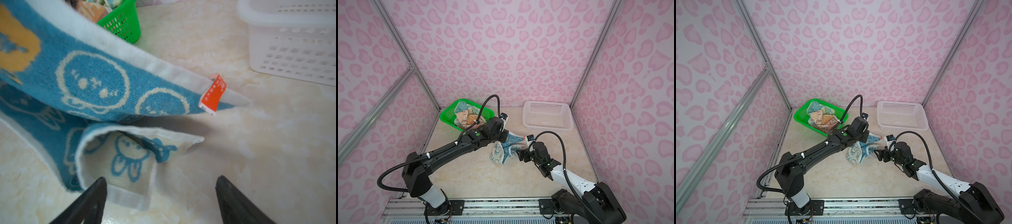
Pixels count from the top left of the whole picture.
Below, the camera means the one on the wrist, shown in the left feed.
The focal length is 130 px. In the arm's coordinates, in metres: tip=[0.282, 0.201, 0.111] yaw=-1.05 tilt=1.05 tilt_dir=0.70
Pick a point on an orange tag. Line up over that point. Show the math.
Orange tag: pixel (212, 94)
Where the gripper would land: (179, 188)
Offset right in the picture ≈ 0.049 m
Offset up in the picture ≈ 0.056 m
Picture right, in the arm's axes = (cos(yaw), sin(yaw)) = (cos(-1.05), sin(-1.05)) = (0.498, -0.867)
Picture up, in the arm's axes = (-sin(yaw), cos(yaw)) = (0.867, 0.498)
Move = offset right × picture right + offset up × picture up = 0.049 × (0.498, -0.867) + 0.056 × (0.867, 0.498) = (0.073, -0.015) m
Goal = tip + move = (0.282, 0.201) + (0.073, -0.015) = (0.355, 0.186) m
Length of the move = √(0.073² + (-0.015)²) = 0.075 m
Already lined up (within 0.02 m)? 0.075 ≥ 0.02, so no
